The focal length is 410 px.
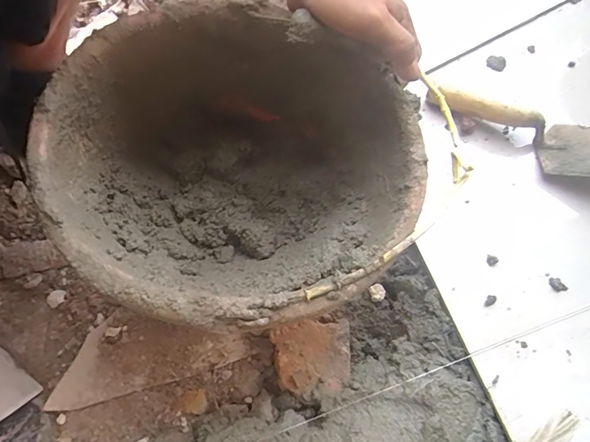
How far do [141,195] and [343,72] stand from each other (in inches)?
8.70

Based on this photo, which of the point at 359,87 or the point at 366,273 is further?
the point at 359,87

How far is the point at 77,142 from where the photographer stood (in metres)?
0.33

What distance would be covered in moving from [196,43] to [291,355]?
0.31 meters

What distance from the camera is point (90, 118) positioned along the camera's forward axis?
0.34 m

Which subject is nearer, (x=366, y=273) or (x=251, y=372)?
(x=366, y=273)

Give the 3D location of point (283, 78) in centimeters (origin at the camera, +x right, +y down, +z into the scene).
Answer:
(-1.2, -14.9, 43.0)

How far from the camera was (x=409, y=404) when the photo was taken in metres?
0.39

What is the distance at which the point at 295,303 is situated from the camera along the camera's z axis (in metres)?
0.29

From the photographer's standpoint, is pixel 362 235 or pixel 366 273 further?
pixel 362 235

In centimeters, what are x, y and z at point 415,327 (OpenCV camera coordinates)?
(12.7, 11.2, 42.4)

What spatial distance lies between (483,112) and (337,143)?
0.718 feet

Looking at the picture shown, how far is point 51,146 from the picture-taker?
0.31 meters

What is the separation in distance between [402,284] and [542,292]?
150 millimetres

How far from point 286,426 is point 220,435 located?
0.06 meters

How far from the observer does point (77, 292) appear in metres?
0.47

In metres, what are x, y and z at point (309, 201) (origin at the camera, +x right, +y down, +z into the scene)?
(0.016, -0.021, 0.437)

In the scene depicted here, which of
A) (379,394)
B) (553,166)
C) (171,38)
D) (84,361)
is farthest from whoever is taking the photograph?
(553,166)

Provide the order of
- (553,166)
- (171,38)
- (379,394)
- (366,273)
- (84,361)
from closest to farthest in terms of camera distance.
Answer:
(366,273) → (171,38) → (379,394) → (84,361) → (553,166)

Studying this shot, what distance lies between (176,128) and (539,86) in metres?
0.69

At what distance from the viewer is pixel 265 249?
15.92 inches

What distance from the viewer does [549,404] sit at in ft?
1.26

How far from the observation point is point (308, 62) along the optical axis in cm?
40.0
